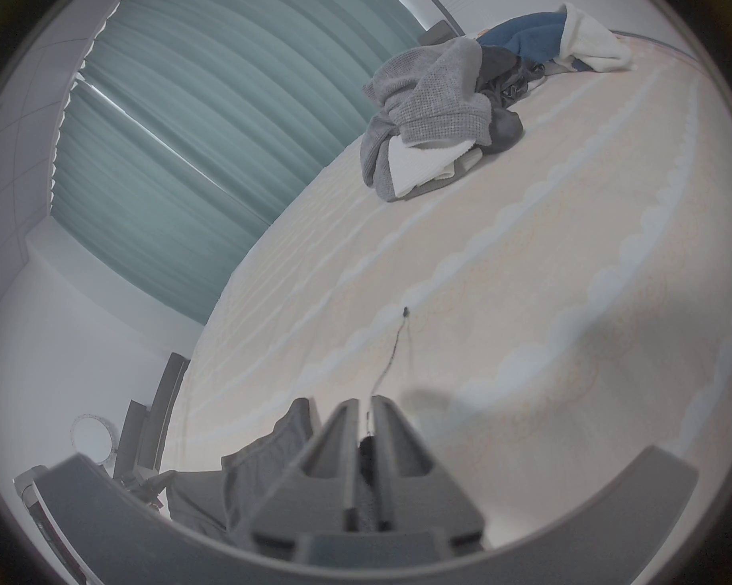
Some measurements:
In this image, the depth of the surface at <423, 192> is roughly 20.3 cm.
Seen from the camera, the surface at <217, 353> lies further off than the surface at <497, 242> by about 33.8 cm.
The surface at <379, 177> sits 24.6 cm from the camera.
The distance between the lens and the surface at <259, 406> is 19.9 cm.
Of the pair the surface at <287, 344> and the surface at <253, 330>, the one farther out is the surface at <253, 330>.
